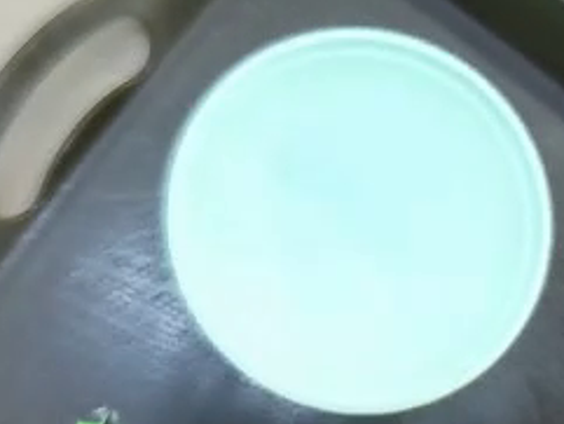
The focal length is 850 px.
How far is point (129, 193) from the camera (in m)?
0.286
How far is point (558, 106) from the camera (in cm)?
31.6
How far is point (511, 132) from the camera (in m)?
0.251
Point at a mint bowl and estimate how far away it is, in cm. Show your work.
Location: (354, 223)
Edge pixels: (162, 221), (551, 221)
Apparent size = 551 − 162 = 389 px
True size ≈ 11.4 cm
Depth = focal length × true size / apparent size = 850 × 11.4 / 389 = 24.9 cm
